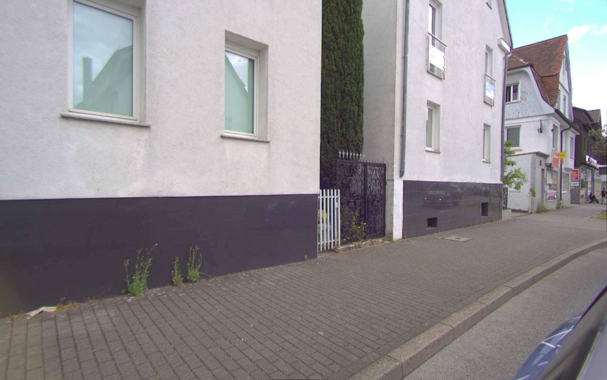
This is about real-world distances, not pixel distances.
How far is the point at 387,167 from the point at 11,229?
7.05 m

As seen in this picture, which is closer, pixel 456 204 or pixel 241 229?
pixel 241 229

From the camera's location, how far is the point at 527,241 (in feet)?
26.8

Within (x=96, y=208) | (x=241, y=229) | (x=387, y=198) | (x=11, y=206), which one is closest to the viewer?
(x=11, y=206)

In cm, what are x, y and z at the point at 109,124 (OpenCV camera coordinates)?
(-218, -68, 360)

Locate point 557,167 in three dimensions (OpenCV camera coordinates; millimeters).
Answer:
(17775, -1225, 21618)

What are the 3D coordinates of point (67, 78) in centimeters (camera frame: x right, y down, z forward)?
(-253, -114, 343)

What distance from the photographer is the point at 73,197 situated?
11.0 feet

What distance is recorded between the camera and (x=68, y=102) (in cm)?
340

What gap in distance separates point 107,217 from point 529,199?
2161 centimetres

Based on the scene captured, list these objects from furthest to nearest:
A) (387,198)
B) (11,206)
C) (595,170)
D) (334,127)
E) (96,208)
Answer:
(595,170), (387,198), (334,127), (96,208), (11,206)

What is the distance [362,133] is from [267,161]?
10.2 ft

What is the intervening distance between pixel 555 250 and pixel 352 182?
193 inches

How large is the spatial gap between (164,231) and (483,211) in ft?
41.2

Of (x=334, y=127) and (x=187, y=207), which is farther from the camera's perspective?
(x=334, y=127)

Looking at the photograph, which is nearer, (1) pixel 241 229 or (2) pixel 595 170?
(1) pixel 241 229

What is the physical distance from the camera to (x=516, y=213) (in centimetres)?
1648

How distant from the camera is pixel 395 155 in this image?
7812 millimetres

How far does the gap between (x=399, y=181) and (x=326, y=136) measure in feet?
7.32

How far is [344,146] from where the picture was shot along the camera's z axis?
714 cm

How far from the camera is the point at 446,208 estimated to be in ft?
31.8

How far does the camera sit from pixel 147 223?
12.6 feet

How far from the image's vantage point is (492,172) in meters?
12.6
